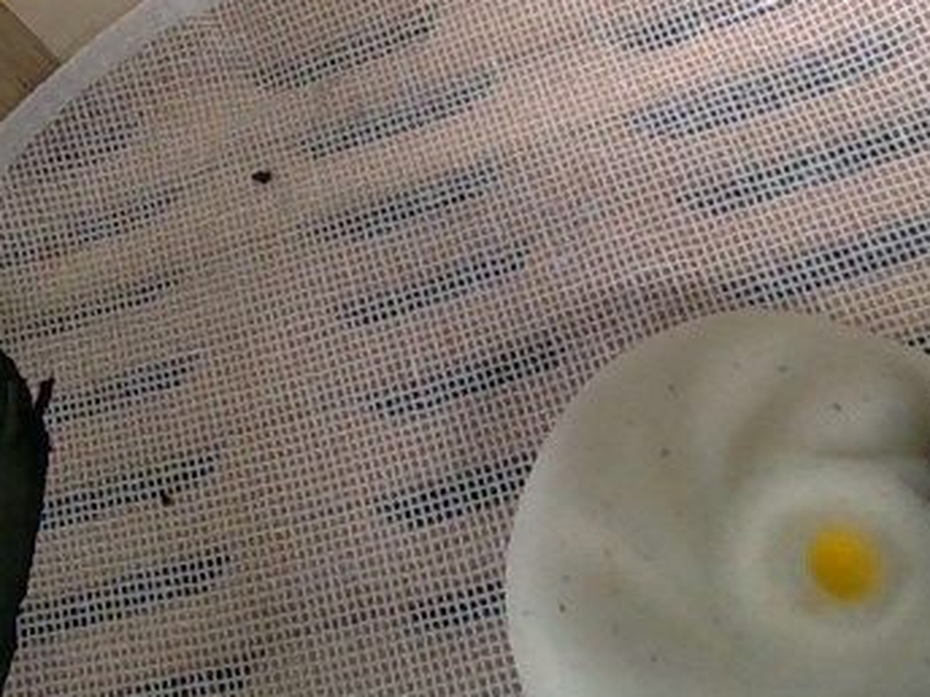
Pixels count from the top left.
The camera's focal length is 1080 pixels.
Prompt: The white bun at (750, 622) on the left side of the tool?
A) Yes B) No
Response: B

